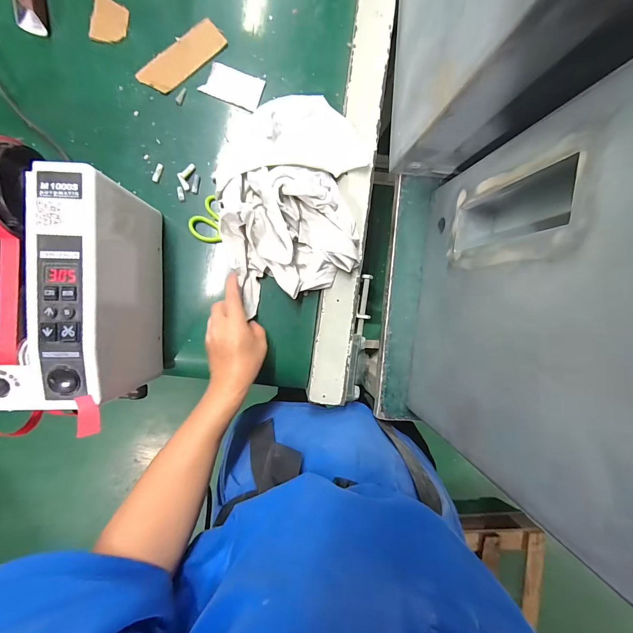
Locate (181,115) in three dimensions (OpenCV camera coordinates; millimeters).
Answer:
(-171, -254, 406)

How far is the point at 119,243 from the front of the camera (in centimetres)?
30.9

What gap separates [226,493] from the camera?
0.357 m

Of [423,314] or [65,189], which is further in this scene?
[423,314]

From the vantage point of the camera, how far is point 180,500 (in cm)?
28.7

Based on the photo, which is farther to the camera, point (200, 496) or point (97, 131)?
point (97, 131)

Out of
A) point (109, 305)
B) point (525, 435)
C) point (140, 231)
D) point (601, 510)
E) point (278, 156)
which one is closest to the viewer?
point (601, 510)

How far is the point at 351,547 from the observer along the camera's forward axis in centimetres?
20.6

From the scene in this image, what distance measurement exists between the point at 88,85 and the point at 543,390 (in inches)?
22.84

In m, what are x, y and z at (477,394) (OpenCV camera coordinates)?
(0.150, 0.073, 0.304)

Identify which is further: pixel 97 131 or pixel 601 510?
pixel 97 131

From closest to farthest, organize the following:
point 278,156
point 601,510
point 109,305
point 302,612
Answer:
1. point 302,612
2. point 601,510
3. point 109,305
4. point 278,156

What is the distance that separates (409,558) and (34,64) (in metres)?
0.629

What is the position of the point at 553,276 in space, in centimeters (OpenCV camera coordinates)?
(17.0, -2.9, 23.3)

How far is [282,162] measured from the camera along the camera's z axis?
0.396 meters

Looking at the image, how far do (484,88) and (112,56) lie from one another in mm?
430

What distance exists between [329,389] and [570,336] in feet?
0.918

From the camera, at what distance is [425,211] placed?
448 millimetres

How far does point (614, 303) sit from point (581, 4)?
17.4 cm

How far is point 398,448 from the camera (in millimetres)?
398

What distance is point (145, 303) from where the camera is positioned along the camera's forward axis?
1.211 feet

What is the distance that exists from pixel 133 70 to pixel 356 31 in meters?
0.287

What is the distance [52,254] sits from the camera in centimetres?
26.9
